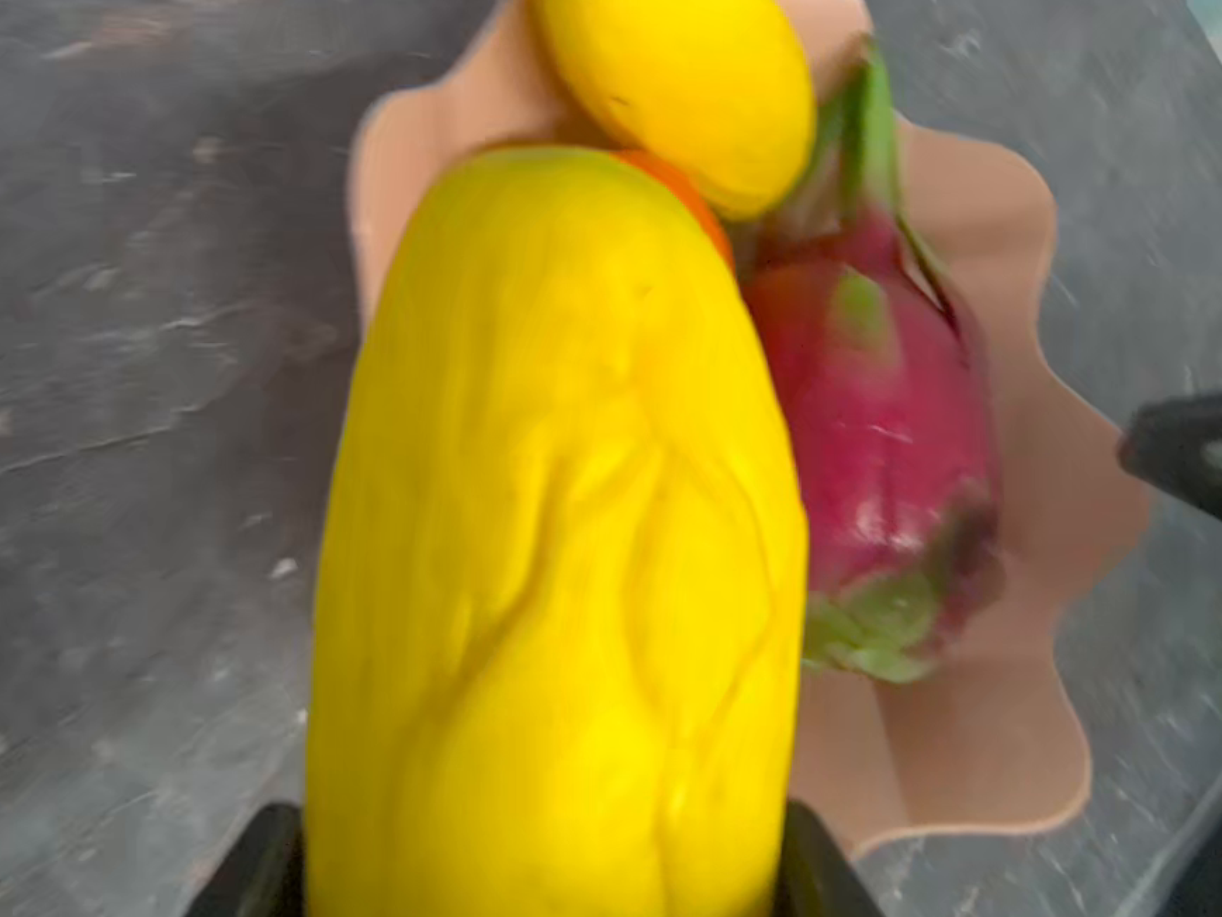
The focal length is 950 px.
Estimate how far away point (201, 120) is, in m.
0.275
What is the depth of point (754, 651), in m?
0.075
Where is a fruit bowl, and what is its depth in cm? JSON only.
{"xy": [962, 750], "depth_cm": 25.5}
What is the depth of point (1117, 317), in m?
0.433
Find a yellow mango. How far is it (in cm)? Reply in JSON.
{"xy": [568, 526], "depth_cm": 7.3}
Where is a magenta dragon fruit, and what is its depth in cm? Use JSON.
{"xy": [868, 328], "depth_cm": 23.7}
